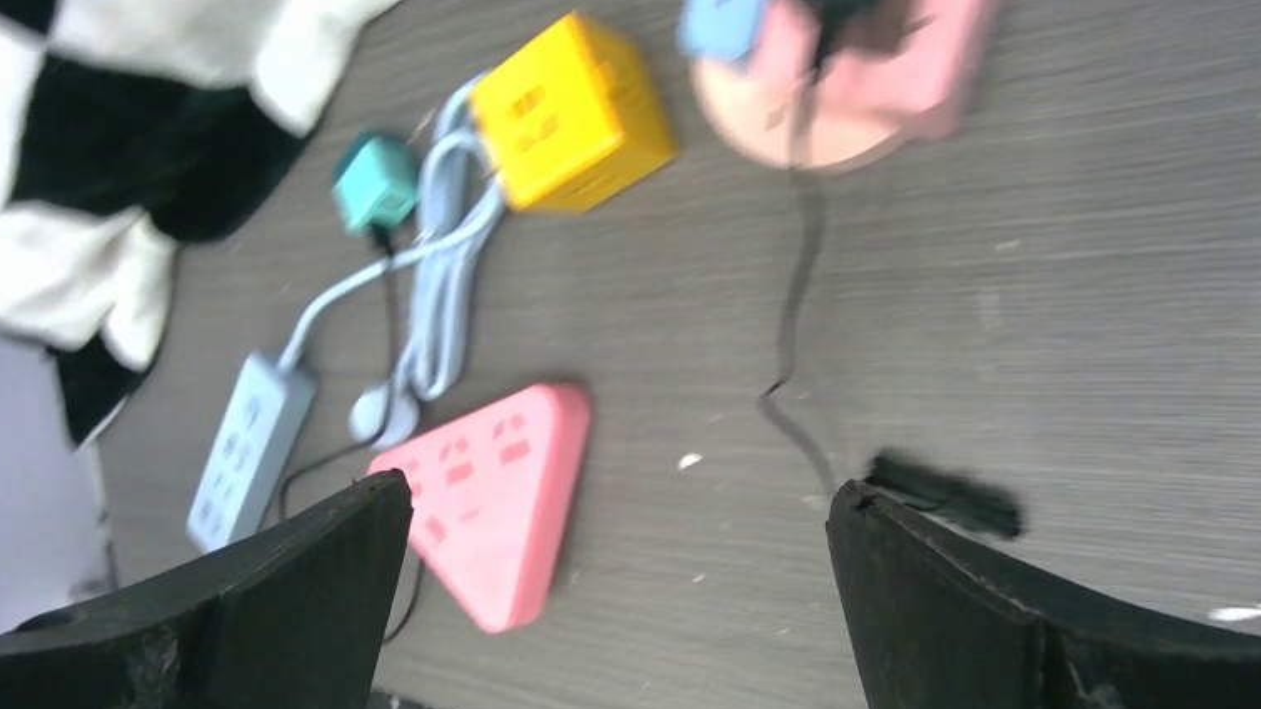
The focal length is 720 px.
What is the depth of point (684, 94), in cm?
33.2
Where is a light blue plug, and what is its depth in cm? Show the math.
Pixel: (376, 174)
Opposite edges: (374, 132), (374, 226)
Size in pixels = 226 − 132 = 94 px
True size ≈ 5.0 cm
Distance from the camera = focal length × true size / size in pixels = 720 × 5.0 / 94 = 38.3 cm
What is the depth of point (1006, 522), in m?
0.29
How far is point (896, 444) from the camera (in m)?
0.32
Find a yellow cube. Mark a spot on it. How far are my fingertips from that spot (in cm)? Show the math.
Where the fingertips would meet: pixel (615, 495), depth ≈ 14.9 cm
Yellow cube: pixel (572, 124), depth ≈ 29.5 cm
Forward = object depth − fingertip depth = 29.5 − 14.9 = 14.6 cm
Right of the fingertips ≈ -2.0 cm
Down from the fingertips ≈ -13.4 cm
Distance = √(forward² + right² + down²) = √(14.6² + (-2.0)² + (-13.4)²) = 19.9 cm
